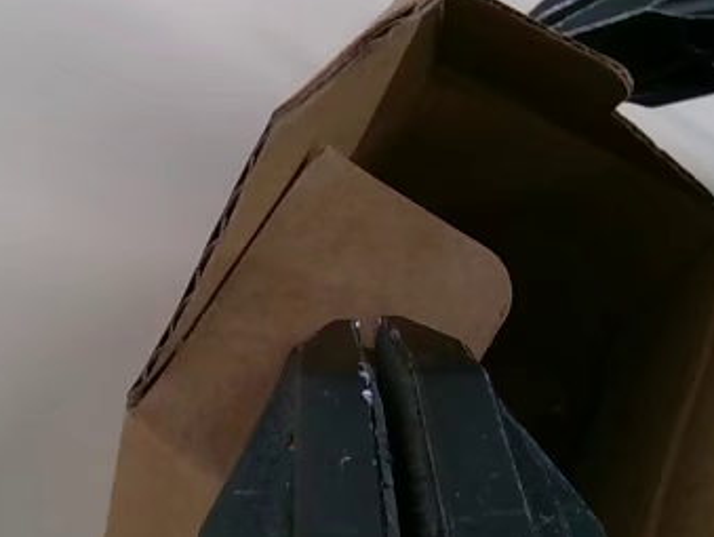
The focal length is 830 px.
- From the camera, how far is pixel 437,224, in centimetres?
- 12.6 centimetres
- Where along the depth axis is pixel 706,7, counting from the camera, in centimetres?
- 15.4 centimetres
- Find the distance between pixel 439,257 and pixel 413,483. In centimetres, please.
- 5.9 centimetres
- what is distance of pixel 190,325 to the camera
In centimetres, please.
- 10.2 centimetres
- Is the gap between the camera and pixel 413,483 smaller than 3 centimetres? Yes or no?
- no
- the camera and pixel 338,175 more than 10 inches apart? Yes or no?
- no
